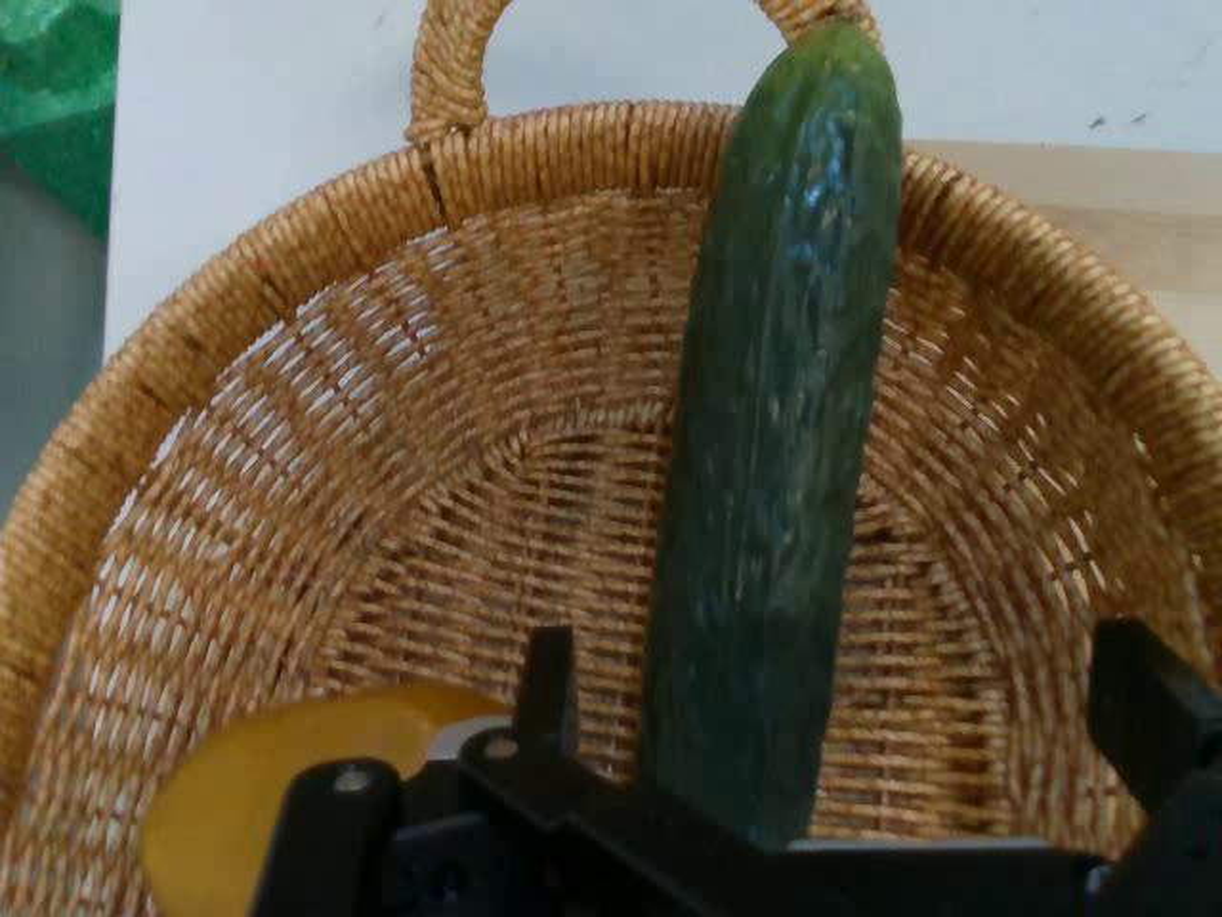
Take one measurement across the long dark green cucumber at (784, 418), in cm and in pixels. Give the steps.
Actual size ~ 3.8 cm
Edge pixels: (677, 403), (868, 431)
Apparent size = sqrt((868 - 677)**2 + (431 - 403)**2) = 193 px
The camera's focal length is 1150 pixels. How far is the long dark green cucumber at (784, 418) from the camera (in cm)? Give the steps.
Distance from the camera = focal length * actual size / apparent size = 1150 * 3.8 / 193 = 22.6 cm
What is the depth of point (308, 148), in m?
0.42
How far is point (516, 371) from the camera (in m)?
0.31
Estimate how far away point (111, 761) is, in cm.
27.3
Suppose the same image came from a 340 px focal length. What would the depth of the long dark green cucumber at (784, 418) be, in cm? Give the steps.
Distance from the camera = focal length * actual size / apparent size = 340 * 3.8 / 193 = 6.7 cm
